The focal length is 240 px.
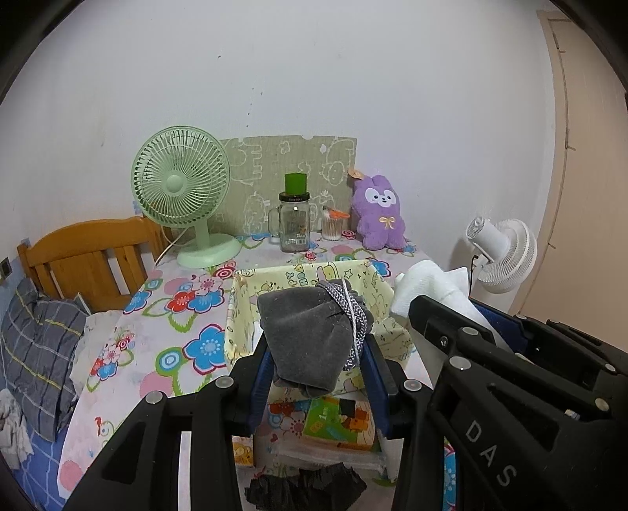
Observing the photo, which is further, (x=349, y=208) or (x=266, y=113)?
(x=349, y=208)

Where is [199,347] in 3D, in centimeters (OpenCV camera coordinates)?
(-17.5, 10.9, 32.1)

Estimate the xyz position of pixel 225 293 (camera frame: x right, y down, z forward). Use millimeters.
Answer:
(-174, 35, 442)

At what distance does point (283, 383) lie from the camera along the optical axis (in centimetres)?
9.7

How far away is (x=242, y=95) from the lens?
1.601 feet

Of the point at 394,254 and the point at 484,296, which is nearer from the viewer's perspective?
the point at 394,254

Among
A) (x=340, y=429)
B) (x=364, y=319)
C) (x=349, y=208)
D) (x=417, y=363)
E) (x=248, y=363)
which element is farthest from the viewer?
(x=349, y=208)

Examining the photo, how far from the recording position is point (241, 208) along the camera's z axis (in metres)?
0.656

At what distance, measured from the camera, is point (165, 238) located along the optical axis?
610 mm

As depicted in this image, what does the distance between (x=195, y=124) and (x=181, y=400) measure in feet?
2.249

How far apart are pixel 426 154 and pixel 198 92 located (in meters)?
0.705

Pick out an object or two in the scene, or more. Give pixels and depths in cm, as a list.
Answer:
- grey pouch (310, 338): 10.2 cm

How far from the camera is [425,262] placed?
0.132m

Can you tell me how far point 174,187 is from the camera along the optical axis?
1.232ft

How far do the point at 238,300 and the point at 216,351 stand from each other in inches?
3.92

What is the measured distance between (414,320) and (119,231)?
0.821m

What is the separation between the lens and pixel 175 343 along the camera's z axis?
322 mm

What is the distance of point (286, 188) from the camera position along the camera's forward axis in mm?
529
